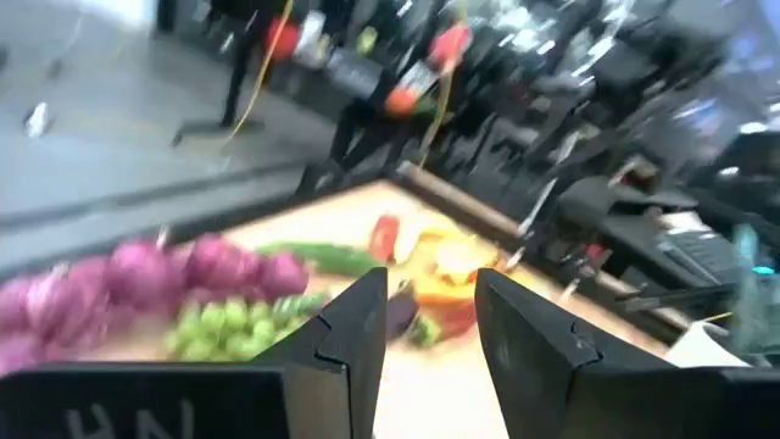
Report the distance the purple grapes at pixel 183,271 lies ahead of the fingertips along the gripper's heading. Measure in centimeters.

21.3

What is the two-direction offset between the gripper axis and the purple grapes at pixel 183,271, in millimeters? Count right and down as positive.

[-195, 102]

